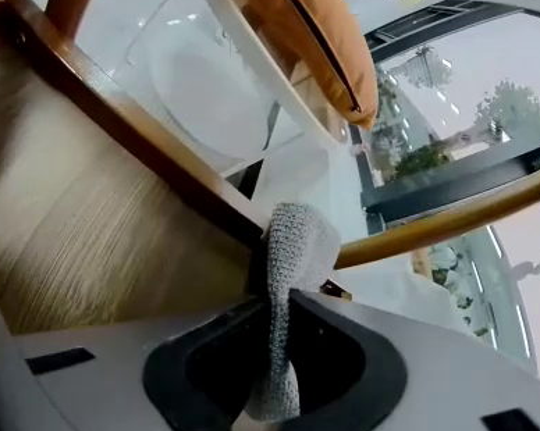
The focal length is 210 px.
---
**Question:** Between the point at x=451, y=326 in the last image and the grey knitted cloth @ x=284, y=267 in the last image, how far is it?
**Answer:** 0.322 m.

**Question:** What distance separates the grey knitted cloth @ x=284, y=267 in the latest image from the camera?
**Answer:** 0.105 m.

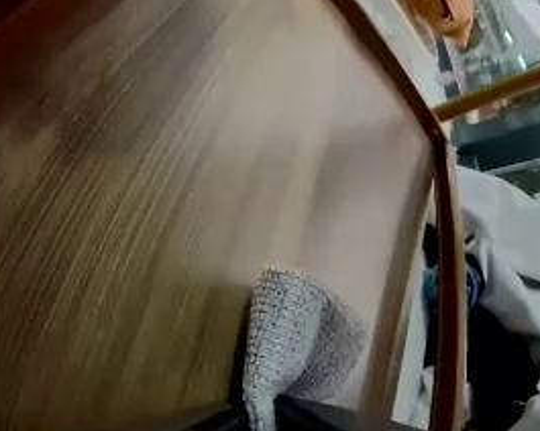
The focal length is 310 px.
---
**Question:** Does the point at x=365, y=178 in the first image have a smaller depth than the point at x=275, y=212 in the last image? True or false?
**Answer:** False.

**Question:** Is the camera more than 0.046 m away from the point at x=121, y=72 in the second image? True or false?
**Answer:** True.

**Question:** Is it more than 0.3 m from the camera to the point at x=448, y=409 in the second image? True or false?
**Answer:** False.

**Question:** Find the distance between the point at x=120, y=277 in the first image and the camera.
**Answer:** 0.070 m.

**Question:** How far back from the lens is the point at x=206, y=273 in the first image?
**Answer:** 0.099 m.

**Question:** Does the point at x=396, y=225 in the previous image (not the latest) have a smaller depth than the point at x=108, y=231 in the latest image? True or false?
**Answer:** False.

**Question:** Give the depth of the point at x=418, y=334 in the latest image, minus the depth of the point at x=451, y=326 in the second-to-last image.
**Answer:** 0.101 m.

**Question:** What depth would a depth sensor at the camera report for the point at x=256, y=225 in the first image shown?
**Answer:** 0.109 m.

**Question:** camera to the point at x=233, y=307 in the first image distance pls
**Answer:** 0.093 m.

